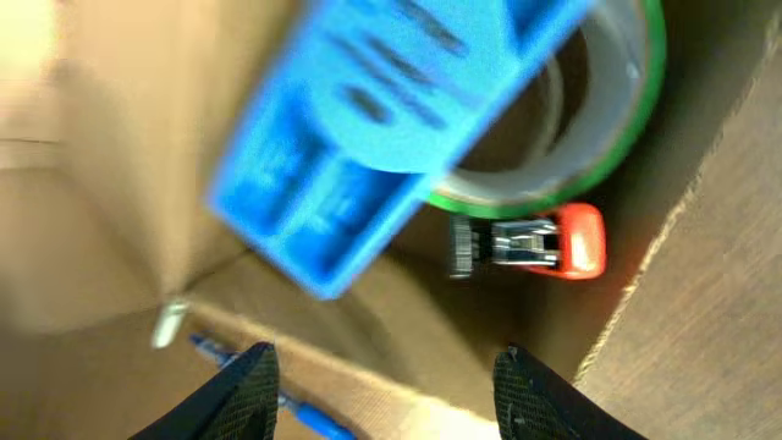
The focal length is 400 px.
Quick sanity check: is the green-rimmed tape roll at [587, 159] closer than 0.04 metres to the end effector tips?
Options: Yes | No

No

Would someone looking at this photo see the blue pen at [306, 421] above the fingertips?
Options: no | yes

no

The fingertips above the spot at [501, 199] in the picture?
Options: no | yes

no

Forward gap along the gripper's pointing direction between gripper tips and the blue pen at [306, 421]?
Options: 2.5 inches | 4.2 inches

4.2 inches

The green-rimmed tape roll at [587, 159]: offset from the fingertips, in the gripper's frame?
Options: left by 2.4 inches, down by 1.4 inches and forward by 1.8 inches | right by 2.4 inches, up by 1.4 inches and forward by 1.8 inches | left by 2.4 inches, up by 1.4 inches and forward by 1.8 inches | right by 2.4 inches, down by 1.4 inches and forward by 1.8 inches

right by 2.4 inches, up by 1.4 inches and forward by 1.8 inches

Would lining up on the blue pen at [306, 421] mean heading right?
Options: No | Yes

No

